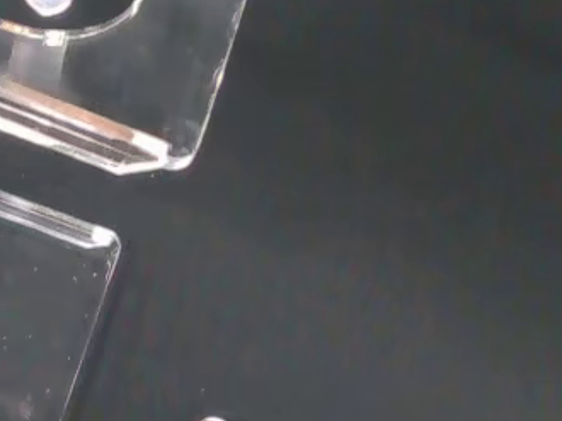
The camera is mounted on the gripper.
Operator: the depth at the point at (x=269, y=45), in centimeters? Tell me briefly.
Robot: The distance from the camera to the point at (x=269, y=45) is 46.4 cm.
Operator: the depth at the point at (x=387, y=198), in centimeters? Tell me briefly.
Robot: The distance from the camera to the point at (x=387, y=198) is 44.5 cm.
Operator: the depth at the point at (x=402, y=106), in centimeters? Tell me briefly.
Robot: The distance from the camera to the point at (x=402, y=106) is 47.3 cm.
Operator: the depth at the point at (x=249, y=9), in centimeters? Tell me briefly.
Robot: The distance from the camera to the point at (x=249, y=9) is 47.1 cm.
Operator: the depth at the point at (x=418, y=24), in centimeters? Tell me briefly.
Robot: The distance from the camera to the point at (x=418, y=24) is 50.0 cm.
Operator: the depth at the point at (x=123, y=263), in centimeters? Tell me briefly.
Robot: The distance from the camera to the point at (x=123, y=263) is 38.9 cm.
